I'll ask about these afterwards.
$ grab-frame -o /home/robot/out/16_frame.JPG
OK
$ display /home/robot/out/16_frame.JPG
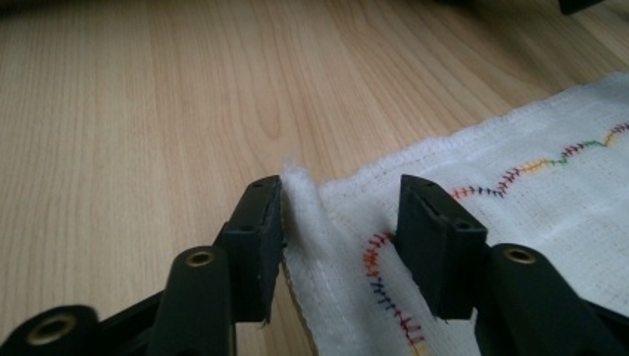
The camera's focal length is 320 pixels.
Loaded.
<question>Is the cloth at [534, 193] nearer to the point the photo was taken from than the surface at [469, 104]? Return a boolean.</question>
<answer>true</answer>
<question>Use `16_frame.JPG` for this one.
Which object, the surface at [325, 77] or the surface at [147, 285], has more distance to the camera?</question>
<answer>the surface at [325, 77]</answer>
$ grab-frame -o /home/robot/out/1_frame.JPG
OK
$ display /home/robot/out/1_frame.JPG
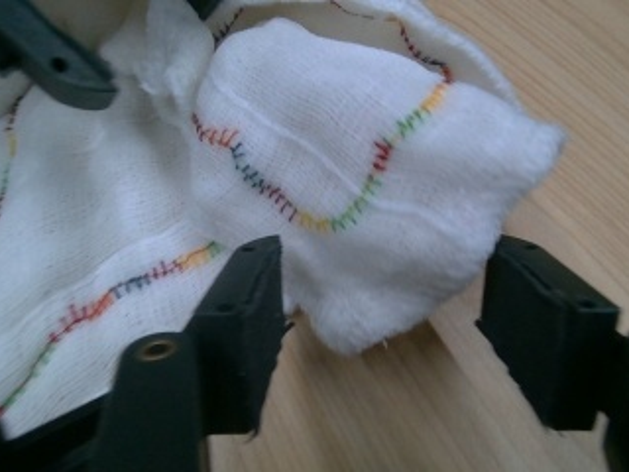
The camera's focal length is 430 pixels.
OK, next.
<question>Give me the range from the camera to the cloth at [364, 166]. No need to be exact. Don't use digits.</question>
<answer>four inches</answer>
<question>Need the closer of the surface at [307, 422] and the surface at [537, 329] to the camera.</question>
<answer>the surface at [537, 329]</answer>
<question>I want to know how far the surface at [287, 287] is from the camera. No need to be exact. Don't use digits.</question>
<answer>four inches</answer>
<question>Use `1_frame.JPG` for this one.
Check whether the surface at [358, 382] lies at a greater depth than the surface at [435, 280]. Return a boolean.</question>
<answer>true</answer>
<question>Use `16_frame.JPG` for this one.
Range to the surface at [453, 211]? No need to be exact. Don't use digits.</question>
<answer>three inches</answer>
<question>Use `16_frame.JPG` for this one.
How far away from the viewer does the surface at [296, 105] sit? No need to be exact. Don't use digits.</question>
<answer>six inches</answer>
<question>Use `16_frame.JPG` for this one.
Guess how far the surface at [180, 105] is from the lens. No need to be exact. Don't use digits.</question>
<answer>five inches</answer>
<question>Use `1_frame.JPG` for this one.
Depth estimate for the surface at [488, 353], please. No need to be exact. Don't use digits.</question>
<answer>five inches</answer>
